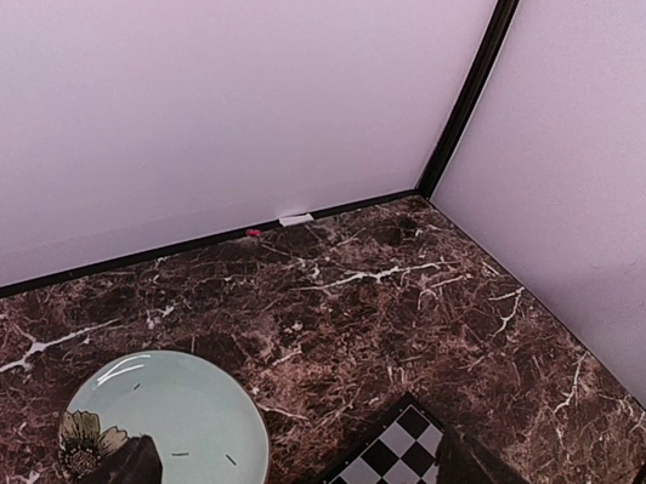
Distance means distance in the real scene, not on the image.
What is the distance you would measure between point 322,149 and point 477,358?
0.396m

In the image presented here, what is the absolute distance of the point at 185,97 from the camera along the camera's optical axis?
1.447 ft

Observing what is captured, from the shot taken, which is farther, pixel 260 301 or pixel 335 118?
pixel 335 118

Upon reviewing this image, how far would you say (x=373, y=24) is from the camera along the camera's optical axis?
1.777 ft

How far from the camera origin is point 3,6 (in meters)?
0.247

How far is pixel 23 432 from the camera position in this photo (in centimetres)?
29.4

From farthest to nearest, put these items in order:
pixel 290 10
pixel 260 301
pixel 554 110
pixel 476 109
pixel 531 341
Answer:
pixel 476 109 → pixel 554 110 → pixel 531 341 → pixel 260 301 → pixel 290 10

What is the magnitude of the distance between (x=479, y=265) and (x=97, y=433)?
66.0cm

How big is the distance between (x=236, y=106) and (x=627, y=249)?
0.691 metres

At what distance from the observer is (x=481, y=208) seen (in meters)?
0.855

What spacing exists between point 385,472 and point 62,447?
307mm

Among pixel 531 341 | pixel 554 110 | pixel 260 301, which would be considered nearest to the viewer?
pixel 260 301

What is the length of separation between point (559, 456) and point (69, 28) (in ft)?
2.476

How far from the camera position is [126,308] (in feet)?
1.467

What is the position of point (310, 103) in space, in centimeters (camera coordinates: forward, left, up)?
(57.2, 1.6, 19.7)

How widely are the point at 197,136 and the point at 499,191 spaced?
613 millimetres

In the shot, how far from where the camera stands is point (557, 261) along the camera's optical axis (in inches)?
28.75

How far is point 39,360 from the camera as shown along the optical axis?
356 mm

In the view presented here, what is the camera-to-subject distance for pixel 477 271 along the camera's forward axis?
2.370 ft

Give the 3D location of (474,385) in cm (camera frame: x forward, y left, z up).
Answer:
(51.4, -20.5, -19.1)

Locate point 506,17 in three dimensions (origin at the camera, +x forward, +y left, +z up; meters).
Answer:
(0.680, -0.367, 0.432)

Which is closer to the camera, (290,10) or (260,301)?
(290,10)

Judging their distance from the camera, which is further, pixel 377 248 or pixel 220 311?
pixel 377 248
